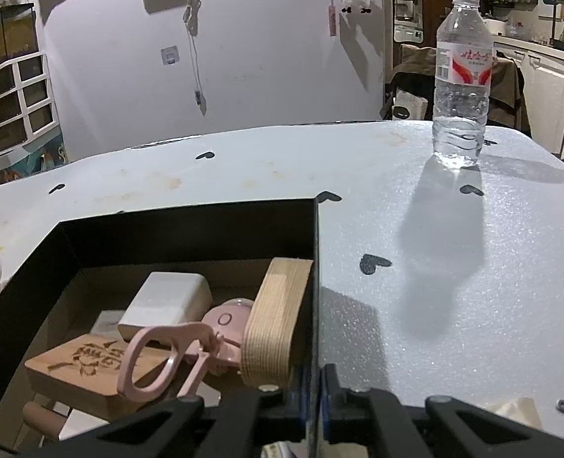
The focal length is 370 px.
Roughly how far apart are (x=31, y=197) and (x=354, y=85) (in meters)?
0.945

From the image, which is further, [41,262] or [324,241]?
[324,241]

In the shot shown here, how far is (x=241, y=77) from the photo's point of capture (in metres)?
1.085

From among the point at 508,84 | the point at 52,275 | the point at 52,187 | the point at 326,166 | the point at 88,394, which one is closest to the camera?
the point at 88,394

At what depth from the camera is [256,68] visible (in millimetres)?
1071

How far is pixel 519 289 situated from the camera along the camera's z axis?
22.8 centimetres

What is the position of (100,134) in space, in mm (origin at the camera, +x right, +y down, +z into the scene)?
(-644, -351, 1168)

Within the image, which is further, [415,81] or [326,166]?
[415,81]

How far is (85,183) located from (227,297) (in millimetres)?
385

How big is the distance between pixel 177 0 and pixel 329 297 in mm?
1096

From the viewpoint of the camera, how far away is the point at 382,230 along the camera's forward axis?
308 millimetres

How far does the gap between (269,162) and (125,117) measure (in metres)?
0.905

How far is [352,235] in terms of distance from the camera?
30.7cm

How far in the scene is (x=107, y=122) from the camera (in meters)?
1.150

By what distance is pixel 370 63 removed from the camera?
1.050 meters

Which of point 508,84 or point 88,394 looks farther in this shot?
point 508,84

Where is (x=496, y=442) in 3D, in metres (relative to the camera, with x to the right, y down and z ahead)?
(0.046, 0.045, 0.059)

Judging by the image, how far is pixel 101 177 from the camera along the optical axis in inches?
20.17

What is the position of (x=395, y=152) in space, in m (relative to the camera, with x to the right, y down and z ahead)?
(0.146, -0.103, 0.463)

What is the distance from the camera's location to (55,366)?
0.163 meters

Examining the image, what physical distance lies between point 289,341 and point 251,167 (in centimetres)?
32.0

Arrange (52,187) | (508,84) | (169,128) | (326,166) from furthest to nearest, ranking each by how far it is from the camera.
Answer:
(169,128) > (508,84) > (52,187) > (326,166)

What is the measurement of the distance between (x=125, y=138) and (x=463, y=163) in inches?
43.56
